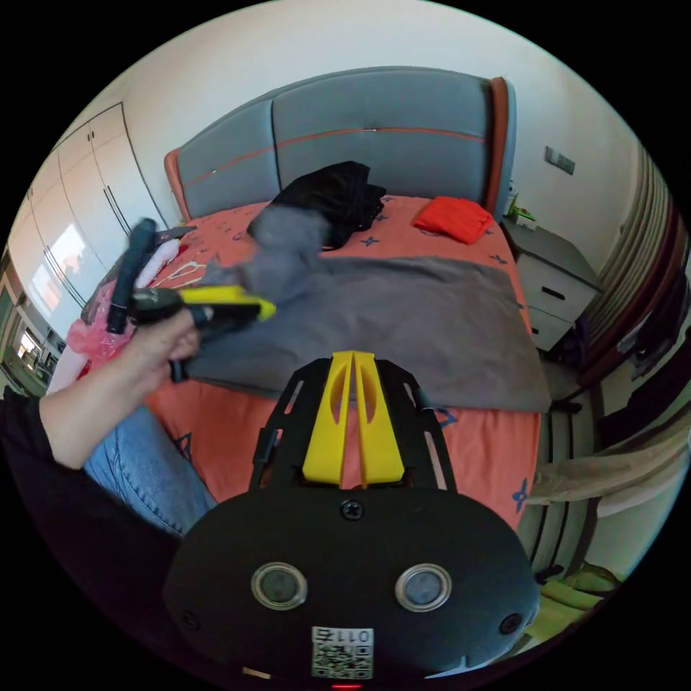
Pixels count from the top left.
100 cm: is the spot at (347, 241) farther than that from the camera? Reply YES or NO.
NO.
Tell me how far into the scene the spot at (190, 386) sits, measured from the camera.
34.0 cm.
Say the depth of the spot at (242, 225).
77.9 cm.
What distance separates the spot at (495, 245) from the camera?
48.6 cm.
